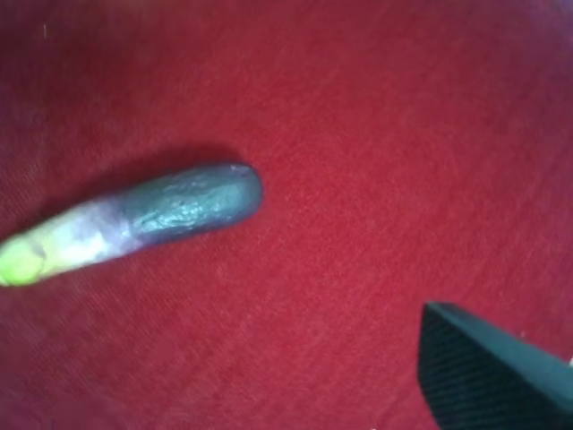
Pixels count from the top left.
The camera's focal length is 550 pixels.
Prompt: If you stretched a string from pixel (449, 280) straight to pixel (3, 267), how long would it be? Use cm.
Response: 26.6

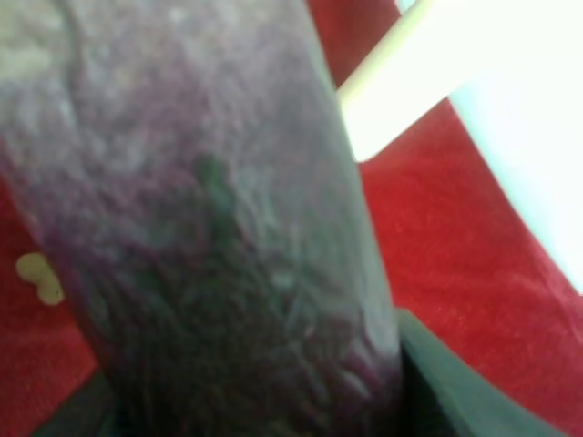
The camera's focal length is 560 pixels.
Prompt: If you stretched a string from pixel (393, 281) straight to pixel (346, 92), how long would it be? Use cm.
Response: 12.7

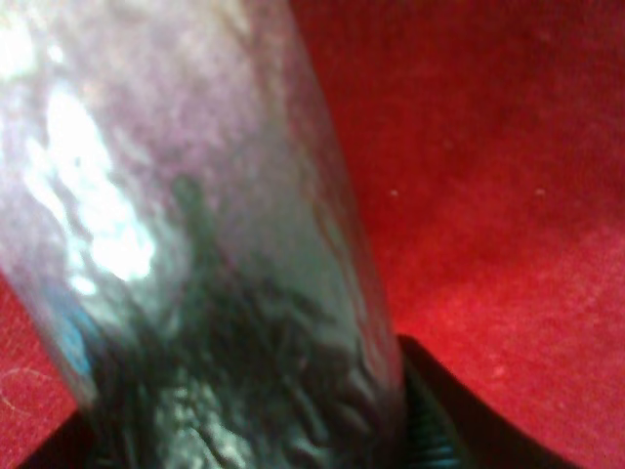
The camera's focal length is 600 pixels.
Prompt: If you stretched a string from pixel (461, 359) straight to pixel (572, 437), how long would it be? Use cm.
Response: 6.9

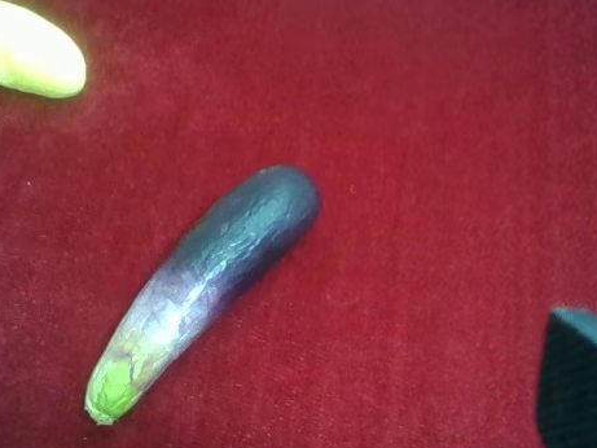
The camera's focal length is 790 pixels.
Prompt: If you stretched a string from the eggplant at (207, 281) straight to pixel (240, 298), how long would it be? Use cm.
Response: 3.0

